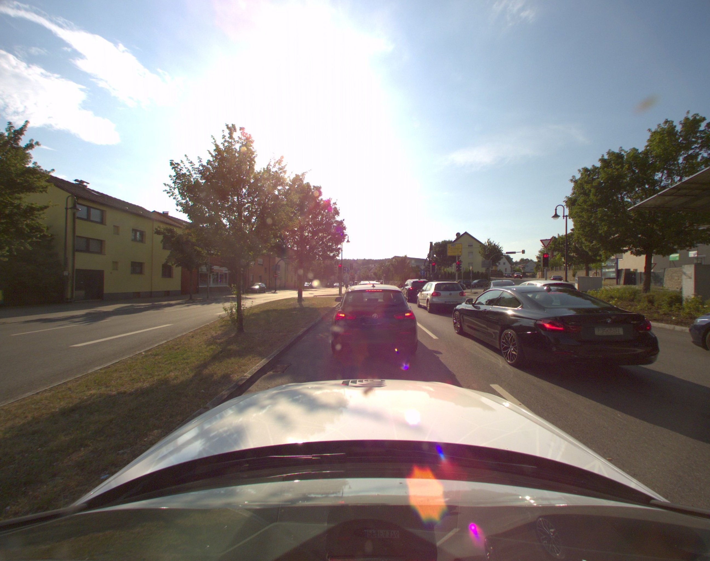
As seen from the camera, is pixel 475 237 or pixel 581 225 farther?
pixel 475 237

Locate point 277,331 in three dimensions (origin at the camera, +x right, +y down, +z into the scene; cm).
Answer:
(-232, 145, 742)

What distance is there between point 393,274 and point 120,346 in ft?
233

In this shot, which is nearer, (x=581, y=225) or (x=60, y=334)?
(x=60, y=334)

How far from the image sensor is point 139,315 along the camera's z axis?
41.5 ft

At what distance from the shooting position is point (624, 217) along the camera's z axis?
12845 millimetres

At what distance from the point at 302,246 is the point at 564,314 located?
13.3m

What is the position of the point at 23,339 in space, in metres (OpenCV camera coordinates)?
(-9.49, 1.69, 7.49)

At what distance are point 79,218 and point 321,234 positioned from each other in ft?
56.7

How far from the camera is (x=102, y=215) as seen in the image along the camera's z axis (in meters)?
19.8

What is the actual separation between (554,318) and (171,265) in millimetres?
27653

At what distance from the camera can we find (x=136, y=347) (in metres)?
6.33

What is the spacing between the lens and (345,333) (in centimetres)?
497

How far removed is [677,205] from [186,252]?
28248mm

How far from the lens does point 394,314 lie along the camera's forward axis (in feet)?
16.6

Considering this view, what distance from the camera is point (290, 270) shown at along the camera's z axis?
215 ft

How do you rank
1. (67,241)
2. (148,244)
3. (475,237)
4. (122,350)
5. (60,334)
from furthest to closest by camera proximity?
(475,237)
(148,244)
(67,241)
(60,334)
(122,350)

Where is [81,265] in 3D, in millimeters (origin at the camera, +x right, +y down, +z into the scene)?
(-18991, -911, 18135)

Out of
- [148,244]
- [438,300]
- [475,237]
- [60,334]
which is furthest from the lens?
[475,237]

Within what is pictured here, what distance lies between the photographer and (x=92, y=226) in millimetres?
18810

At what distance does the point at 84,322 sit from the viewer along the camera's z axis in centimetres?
1059

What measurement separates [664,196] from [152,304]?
28.0m

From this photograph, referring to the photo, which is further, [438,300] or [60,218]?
[60,218]
